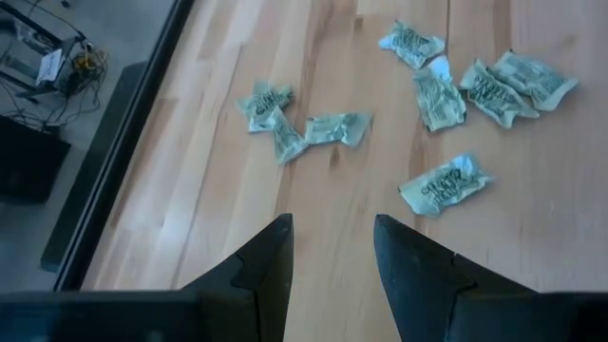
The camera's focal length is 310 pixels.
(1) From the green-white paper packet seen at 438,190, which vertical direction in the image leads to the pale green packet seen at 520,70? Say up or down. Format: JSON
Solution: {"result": "up"}
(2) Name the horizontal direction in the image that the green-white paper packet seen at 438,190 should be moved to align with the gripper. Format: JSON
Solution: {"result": "left"}
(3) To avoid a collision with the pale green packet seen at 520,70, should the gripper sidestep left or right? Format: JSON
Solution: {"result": "left"}
